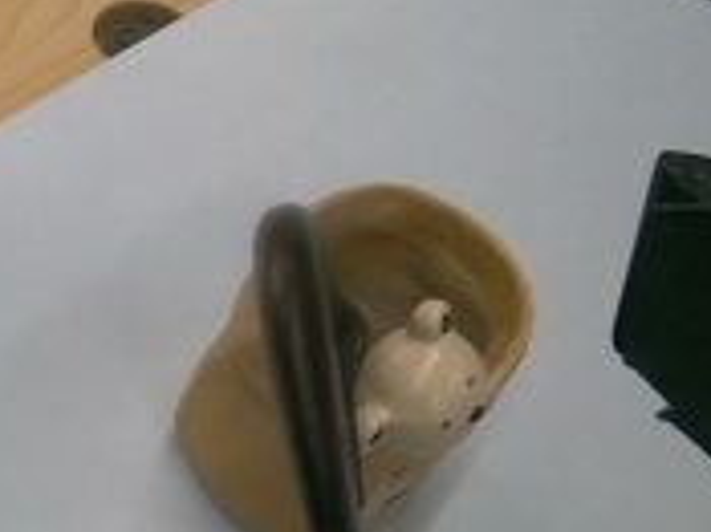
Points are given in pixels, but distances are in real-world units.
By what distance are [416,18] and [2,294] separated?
0.806 feet

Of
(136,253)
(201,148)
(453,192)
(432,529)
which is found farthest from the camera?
(453,192)

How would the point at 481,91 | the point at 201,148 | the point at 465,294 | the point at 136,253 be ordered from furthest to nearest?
the point at 481,91, the point at 201,148, the point at 136,253, the point at 465,294

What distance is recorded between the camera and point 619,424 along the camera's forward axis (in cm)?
33.0

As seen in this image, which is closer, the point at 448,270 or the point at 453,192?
the point at 448,270

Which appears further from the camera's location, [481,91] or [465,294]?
[481,91]

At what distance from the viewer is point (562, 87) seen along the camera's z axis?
17.05 inches

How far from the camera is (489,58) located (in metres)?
0.429

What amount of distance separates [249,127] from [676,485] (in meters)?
0.198

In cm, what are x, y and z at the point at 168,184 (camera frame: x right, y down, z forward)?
(-7.0, -3.1, 32.4)

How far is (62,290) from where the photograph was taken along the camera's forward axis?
0.930 feet

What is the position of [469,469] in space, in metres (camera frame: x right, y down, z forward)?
(0.035, 0.066, 0.298)

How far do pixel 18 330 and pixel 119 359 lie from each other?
34 millimetres

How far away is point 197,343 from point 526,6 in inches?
10.51

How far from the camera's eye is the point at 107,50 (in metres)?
0.382

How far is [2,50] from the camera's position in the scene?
361 millimetres

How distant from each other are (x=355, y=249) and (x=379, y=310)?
2.0cm

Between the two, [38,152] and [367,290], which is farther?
[38,152]

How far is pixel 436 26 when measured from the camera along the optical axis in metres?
0.430

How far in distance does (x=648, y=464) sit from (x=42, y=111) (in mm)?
250

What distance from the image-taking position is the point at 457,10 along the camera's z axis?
0.444 m

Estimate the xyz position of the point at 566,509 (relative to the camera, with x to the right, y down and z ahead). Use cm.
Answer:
(6.5, 7.8, 30.3)

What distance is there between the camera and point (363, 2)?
1.394ft
